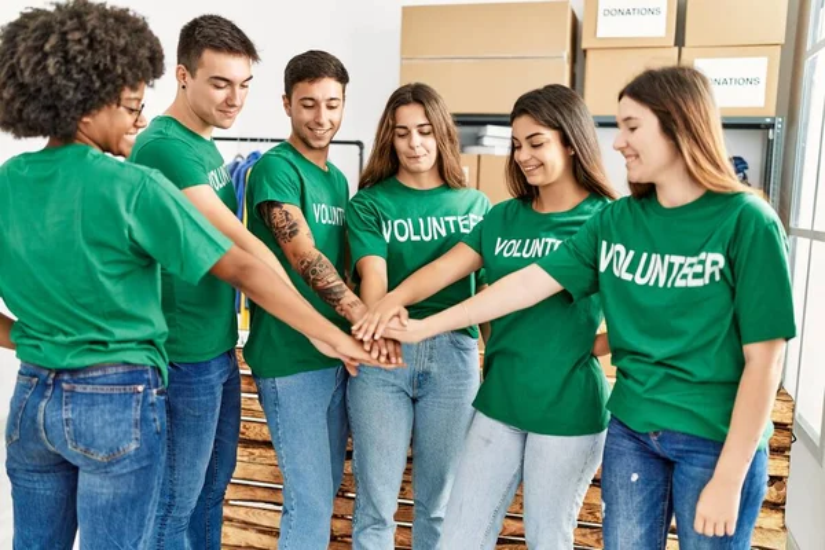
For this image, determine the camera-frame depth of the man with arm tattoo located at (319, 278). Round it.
approximately 277 cm

